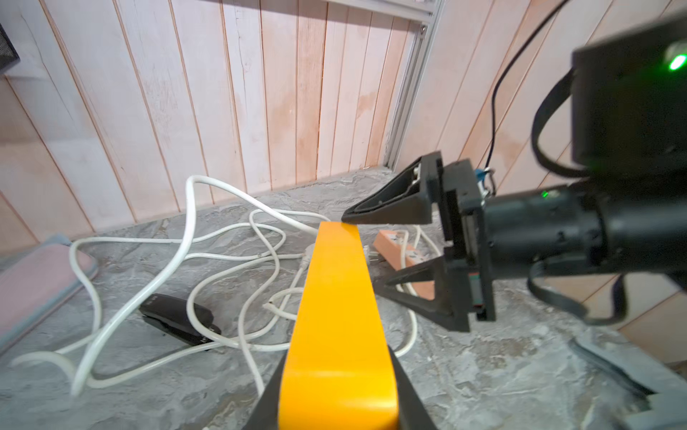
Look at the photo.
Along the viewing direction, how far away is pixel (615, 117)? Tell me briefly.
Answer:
Pixel (615, 117) sits about 110 mm away.
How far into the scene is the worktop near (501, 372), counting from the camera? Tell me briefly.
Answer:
Roughly 333 mm from the viewpoint.
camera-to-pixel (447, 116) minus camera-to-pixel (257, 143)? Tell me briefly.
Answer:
84 mm farther.
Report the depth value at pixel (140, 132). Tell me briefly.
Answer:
Close to 402 mm.
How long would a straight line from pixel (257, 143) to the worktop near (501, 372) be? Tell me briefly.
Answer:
Straight line: 574 mm.
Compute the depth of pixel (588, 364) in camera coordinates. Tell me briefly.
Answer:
360 mm, roughly.
